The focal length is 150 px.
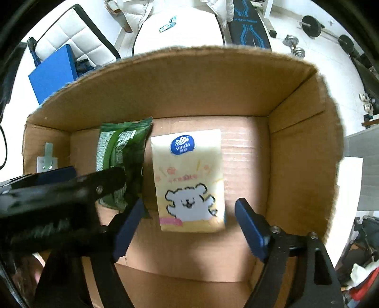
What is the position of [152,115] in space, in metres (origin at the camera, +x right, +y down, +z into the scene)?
(-0.041, -0.051, 0.160)

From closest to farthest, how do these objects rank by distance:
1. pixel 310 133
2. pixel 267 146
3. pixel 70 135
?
pixel 310 133 < pixel 267 146 < pixel 70 135

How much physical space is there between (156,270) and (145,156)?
0.18 meters

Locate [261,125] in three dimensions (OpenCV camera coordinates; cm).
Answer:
(8.8, -4.2, 15.9)

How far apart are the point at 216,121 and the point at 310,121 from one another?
0.10m

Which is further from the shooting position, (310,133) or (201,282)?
(201,282)

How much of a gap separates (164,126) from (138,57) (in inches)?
4.27

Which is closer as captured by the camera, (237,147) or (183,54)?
(183,54)

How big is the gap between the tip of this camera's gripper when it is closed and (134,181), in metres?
0.07

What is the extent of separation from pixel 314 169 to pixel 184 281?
227 mm

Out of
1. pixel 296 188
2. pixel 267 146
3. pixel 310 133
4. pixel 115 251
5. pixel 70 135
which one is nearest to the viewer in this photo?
pixel 115 251

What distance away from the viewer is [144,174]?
17.5cm

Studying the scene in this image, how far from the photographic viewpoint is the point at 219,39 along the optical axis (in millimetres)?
449

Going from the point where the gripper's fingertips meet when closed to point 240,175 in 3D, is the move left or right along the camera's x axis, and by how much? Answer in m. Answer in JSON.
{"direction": "right", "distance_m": 0.058}

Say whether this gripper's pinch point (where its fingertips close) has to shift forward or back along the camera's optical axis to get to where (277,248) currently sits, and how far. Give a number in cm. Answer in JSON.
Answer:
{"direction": "back", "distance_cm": 7.4}

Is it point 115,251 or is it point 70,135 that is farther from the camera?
point 70,135

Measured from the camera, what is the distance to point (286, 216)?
118 mm

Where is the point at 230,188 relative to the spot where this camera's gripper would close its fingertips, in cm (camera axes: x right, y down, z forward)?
(4.7, -0.4, 3.4)

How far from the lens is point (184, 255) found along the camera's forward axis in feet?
0.57

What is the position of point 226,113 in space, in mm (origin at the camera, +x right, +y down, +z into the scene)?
(42, -52, 155)

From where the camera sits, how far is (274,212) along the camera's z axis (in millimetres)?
141

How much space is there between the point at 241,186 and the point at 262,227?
88 millimetres

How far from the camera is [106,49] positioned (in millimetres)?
444

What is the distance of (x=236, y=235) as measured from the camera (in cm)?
16.2

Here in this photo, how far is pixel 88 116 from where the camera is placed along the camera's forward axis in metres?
0.14

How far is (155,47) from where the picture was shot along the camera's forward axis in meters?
0.49

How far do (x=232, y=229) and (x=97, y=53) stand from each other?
81.4 cm
